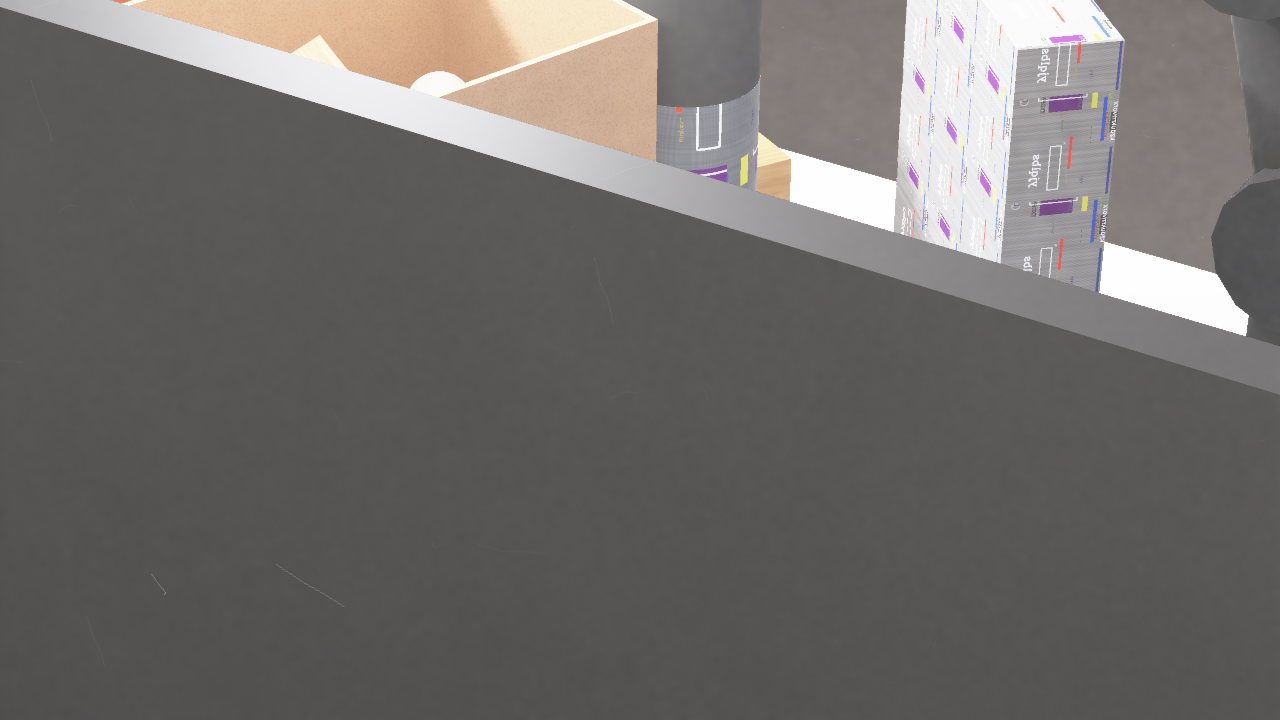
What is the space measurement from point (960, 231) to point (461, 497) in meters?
0.825

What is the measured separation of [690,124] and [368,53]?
0.693 feet

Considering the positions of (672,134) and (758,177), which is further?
(758,177)

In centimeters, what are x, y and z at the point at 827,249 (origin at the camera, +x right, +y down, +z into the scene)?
(4.6, -2.7, 77.2)

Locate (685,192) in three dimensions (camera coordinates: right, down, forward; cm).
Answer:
(1.2, -4.2, 79.6)

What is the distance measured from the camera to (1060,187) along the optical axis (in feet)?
5.198

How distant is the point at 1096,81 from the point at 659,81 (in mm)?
309

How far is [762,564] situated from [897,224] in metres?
0.972

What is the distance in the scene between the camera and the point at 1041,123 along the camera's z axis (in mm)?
1562

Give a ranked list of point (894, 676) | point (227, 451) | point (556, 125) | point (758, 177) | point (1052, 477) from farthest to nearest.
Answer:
point (758, 177)
point (556, 125)
point (227, 451)
point (894, 676)
point (1052, 477)

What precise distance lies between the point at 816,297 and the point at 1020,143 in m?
0.808

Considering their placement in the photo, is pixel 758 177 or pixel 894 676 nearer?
pixel 894 676

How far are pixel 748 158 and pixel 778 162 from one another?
0.128 meters

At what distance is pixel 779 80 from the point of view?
4.162 meters

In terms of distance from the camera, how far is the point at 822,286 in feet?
2.537

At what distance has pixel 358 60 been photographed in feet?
6.118

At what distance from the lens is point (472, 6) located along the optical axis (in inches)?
73.39

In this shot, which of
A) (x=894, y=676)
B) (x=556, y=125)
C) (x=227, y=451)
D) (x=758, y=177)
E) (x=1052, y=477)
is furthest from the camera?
(x=758, y=177)

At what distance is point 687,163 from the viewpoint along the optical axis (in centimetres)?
180.2

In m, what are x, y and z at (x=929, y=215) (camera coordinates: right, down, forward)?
(0.158, -0.079, 1.718)

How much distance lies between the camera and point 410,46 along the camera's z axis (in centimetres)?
188.7

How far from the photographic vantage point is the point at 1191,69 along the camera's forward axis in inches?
165.42

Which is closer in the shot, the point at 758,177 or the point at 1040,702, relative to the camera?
the point at 1040,702
